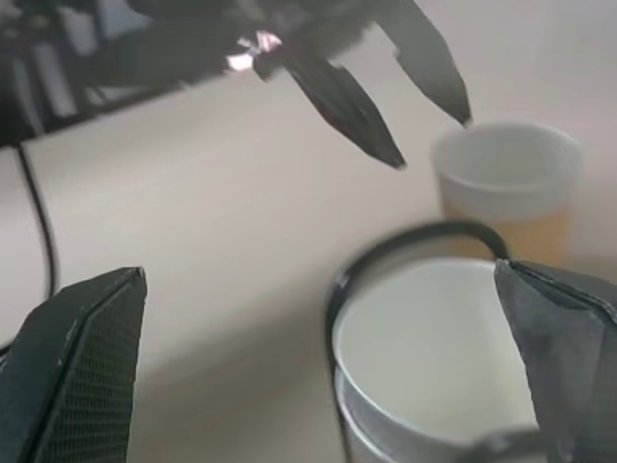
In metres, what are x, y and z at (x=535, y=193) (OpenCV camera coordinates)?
(0.104, -0.017, 0.303)

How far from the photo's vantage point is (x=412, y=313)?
0.637 feet

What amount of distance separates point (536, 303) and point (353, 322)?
10.1 cm

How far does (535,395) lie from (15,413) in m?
0.07

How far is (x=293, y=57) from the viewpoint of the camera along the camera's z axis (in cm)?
27.9

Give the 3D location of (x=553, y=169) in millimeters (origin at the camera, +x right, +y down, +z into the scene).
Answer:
(118, -30, 320)

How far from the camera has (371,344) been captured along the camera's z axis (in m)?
0.18

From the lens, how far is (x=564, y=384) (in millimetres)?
85

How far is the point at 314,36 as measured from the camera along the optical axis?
276 millimetres

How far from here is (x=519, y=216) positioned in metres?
0.31

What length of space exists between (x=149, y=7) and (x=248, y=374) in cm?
19.5

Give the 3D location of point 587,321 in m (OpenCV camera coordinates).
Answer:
(0.033, 0.011, 0.079)

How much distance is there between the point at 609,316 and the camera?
7.7cm

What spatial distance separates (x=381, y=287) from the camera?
201 mm

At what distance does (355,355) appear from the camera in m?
0.18
